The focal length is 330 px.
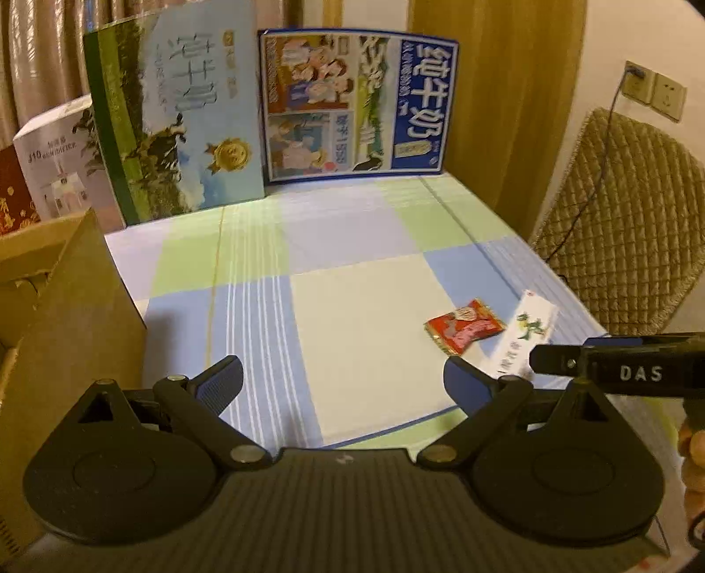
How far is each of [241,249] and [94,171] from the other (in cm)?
22.8

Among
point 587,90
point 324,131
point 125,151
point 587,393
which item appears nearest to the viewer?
point 587,393

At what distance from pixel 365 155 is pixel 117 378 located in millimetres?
422

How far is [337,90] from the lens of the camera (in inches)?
15.28

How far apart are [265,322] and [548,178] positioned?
0.852m

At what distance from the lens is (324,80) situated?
375 mm

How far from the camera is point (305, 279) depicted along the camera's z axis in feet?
1.042

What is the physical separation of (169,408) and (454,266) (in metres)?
0.318

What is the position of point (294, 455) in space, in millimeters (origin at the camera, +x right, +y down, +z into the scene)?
(-10, 36, 60)

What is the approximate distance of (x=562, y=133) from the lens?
0.663m

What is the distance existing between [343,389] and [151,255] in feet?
0.888

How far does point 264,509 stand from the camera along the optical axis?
44mm

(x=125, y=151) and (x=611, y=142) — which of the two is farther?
(x=611, y=142)

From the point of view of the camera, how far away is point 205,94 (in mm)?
309

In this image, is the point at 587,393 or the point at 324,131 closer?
the point at 587,393

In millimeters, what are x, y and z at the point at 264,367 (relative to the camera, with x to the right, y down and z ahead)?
(-62, 68, 243)

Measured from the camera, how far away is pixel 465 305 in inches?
11.75

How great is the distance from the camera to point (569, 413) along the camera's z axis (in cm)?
6.2

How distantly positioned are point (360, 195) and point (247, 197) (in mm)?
155

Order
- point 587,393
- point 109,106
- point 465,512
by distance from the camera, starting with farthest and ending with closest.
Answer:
point 109,106, point 587,393, point 465,512

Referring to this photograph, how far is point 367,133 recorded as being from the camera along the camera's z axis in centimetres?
44.0

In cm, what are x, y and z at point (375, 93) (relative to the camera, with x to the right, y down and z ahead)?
(4.2, -25.6, 40.0)

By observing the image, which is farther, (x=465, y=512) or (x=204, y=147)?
(x=204, y=147)
